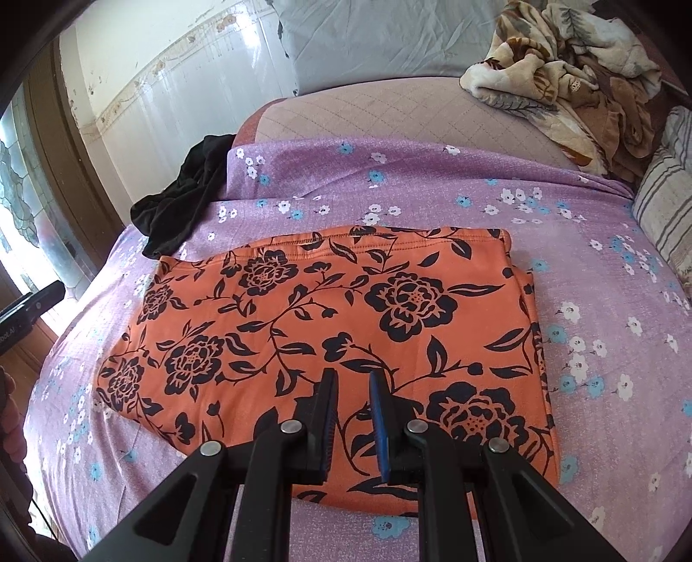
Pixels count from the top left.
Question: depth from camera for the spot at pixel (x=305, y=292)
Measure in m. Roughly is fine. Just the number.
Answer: 0.25

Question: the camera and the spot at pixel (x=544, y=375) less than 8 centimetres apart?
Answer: No.

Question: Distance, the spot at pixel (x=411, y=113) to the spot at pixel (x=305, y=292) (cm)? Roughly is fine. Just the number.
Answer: 35

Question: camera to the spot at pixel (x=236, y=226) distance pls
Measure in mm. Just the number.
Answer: 426

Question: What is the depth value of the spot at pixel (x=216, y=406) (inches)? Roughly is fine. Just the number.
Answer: 7

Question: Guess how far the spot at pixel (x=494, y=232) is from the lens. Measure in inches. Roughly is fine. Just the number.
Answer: 10

